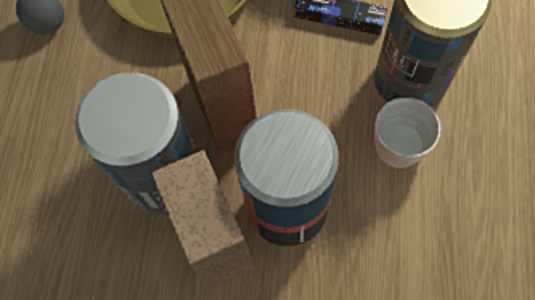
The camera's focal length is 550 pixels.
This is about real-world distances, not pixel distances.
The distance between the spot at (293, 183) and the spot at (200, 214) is 6.4 cm.
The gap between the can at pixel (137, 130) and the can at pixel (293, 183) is 4.1 cm.
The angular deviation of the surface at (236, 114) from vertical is 0°.
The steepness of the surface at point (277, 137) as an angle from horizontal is 0°.
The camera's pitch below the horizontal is 67°.
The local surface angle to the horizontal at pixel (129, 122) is 0°.
